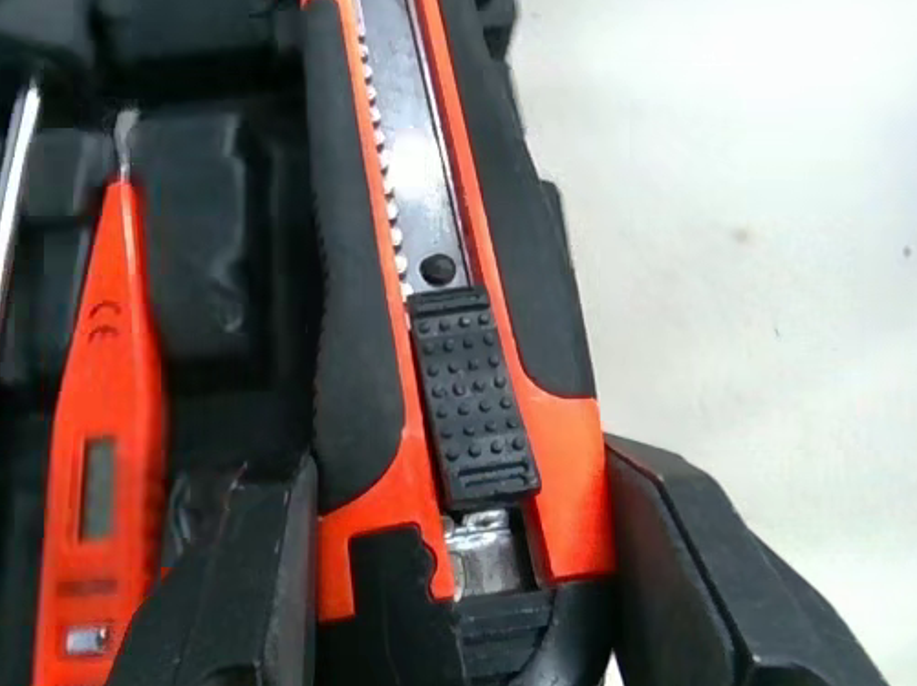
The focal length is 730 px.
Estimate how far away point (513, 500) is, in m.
0.088
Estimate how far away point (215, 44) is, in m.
0.129
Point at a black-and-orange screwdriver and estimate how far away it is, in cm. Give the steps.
Location: (105, 493)
Edges: (52, 455), (163, 464)
Apparent size = √((163 - 52)² + (464 - 455)²) = 111 px
Physical size ≈ 1.6 cm
Distance from the camera = focal length · physical size / apparent size = 730 · 1.6 / 111 = 10.5 cm
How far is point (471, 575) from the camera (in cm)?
8.7
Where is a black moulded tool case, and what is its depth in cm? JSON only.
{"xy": [194, 53], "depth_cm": 13.0}
